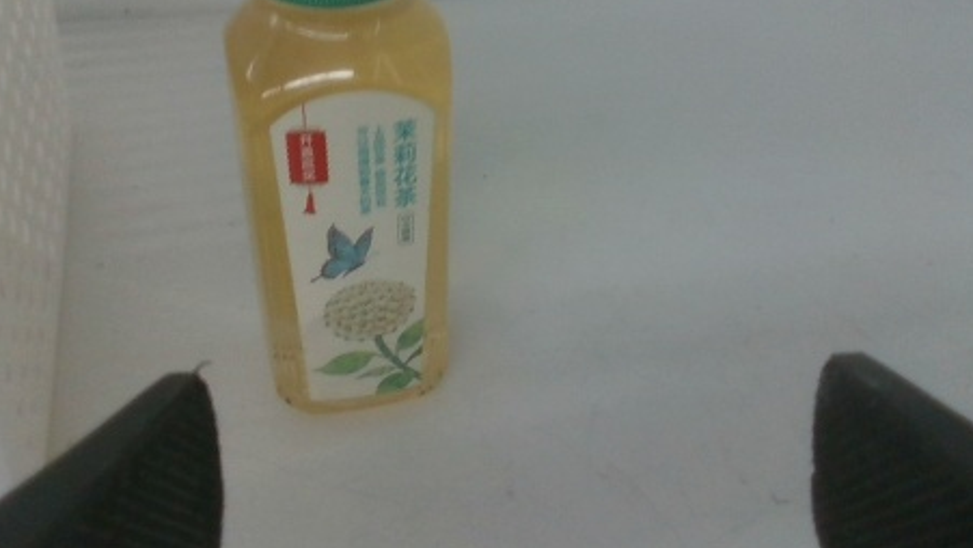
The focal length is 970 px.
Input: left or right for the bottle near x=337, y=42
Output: Left
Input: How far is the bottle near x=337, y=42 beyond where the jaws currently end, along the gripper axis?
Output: 143 mm
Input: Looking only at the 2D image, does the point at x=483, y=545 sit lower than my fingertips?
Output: Yes
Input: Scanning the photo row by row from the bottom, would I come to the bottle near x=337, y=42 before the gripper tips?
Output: No
